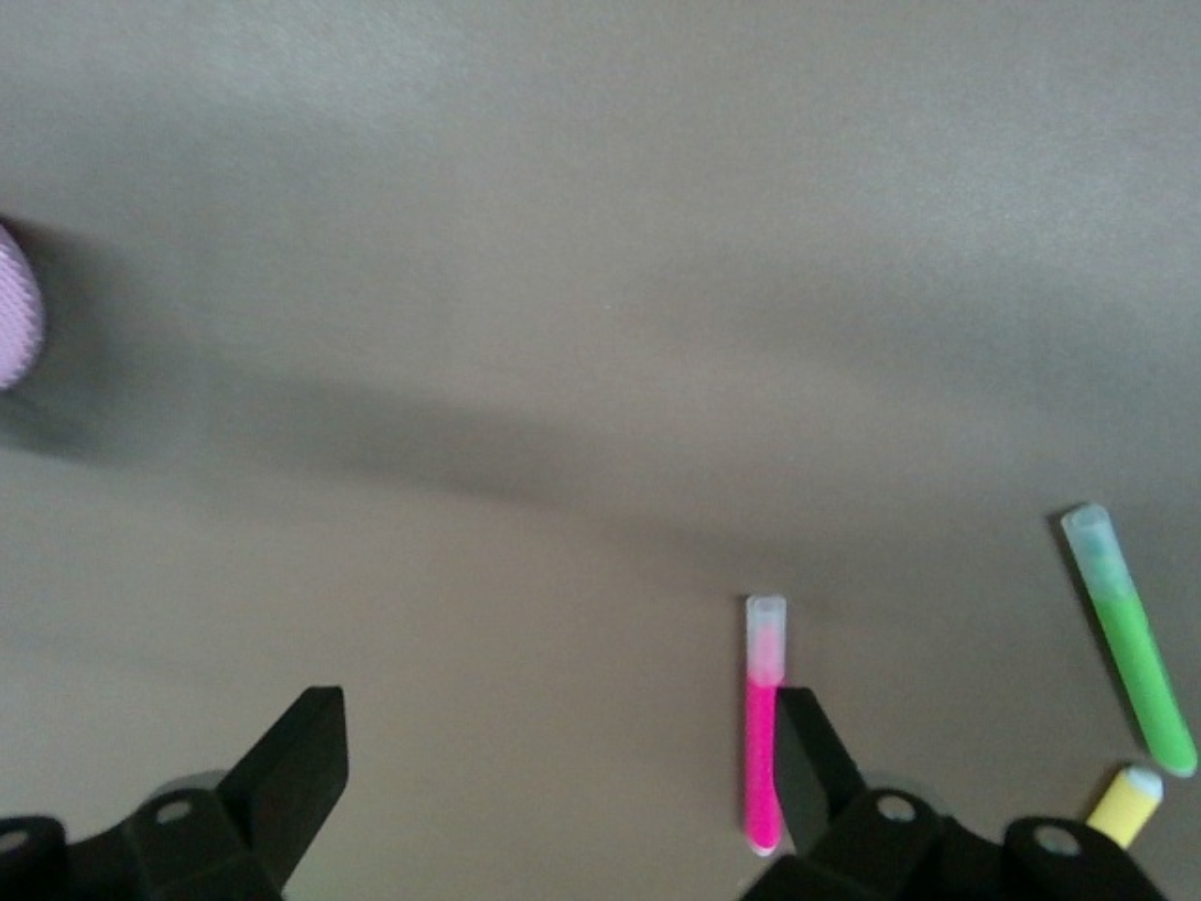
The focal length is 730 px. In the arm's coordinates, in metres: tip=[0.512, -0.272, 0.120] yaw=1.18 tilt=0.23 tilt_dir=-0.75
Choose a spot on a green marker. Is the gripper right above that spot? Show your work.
Green marker: pixel (1134, 648)
Where the gripper would land: (606, 517)
Error right in the image ≈ 0.208 m
Error up in the image ≈ -0.053 m
Image right, in the arm's axes = (cos(yaw), sin(yaw)) = (cos(1.18), sin(1.18)) = (0.381, 0.925)
Image up, in the arm's axes = (-sin(yaw), cos(yaw)) = (-0.925, 0.381)
Move = error right × image right + error up × image up = 0.208 × (0.381, 0.925) + (-0.053) × (-0.925, 0.381) = (0.128, 0.172) m
Goal = tip + move = (0.512, -0.272) + (0.128, 0.172) = (0.640, -0.100) m
Distance to move = √(0.128² + 0.172²) = 0.214 m
Lined up (within 0.02 m)? 0.214 ≥ 0.02, so no
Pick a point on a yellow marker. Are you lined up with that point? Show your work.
Yellow marker: pixel (1126, 809)
Where the gripper would land: (606, 517)
Error right in the image ≈ 0.222 m
Error up in the image ≈ -0.134 m
Image right, in the arm's axes = (cos(yaw), sin(yaw)) = (cos(1.18), sin(1.18)) = (0.381, 0.925)
Image up, in the arm's axes = (-sin(yaw), cos(yaw)) = (-0.925, 0.381)
Move = error right × image right + error up × image up = 0.222 × (0.381, 0.925) + (-0.134) × (-0.925, 0.381) = (0.209, 0.154) m
Goal = tip + move = (0.512, -0.272) + (0.209, 0.154) = (0.721, -0.118) m
Distance to move = √(0.209² + 0.154²) = 0.260 m
Lined up (within 0.02 m)? 0.260 ≥ 0.02, so no
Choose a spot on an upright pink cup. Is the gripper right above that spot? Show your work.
Upright pink cup: pixel (10, 310)
Where the gripper would land: (606, 517)
Error right in the image ≈ -0.212 m
Error up in the image ≈ 0.087 m
Image right, in the arm's axes = (cos(yaw), sin(yaw)) = (cos(1.18), sin(1.18)) = (0.381, 0.925)
Image up, in the arm's axes = (-sin(yaw), cos(yaw)) = (-0.925, 0.381)
Move = error right × image right + error up × image up = -0.212 × (0.381, 0.925) + 0.087 × (-0.925, 0.381) = (-0.161, -0.163) m
Goal = tip + move = (0.512, -0.272) + (-0.161, -0.163) = (0.351, -0.435) m
Distance to move = √((-0.161)² + (-0.163)²) = 0.229 m
Lined up (within 0.02 m)? 0.229 ≥ 0.02, so no
